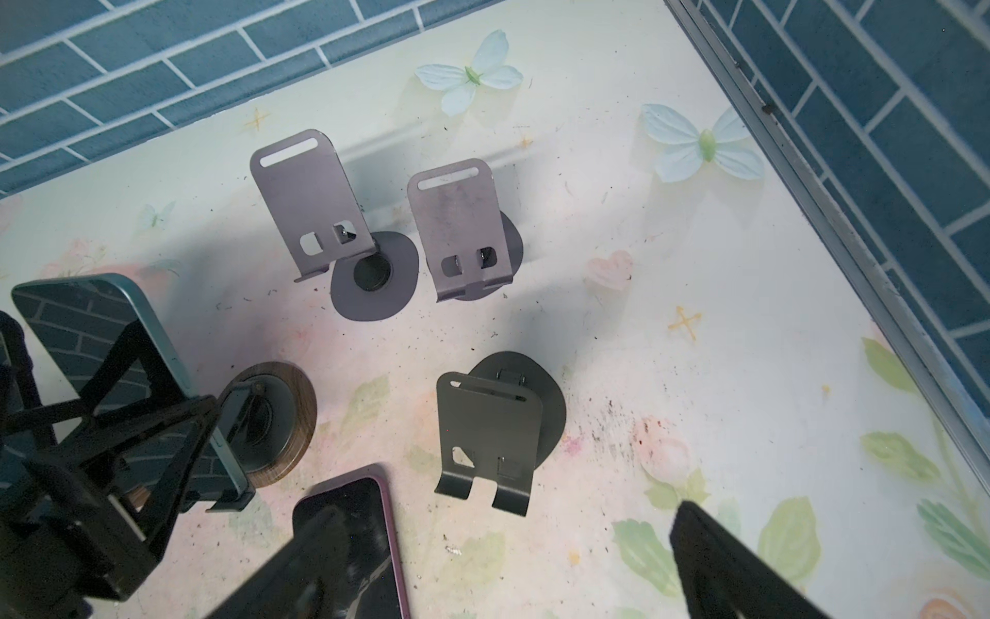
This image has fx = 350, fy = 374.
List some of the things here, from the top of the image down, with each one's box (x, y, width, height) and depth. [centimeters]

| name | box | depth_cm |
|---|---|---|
| black metal phone stand | [250, 129, 169, 192] | 23.8 |
| black metal phone stand | [407, 159, 116, 143] | 25.4 |
| black metal phone stand | [435, 352, 131, 164] | 19.3 |
| pink smartphone | [292, 465, 118, 154] | 23.6 |

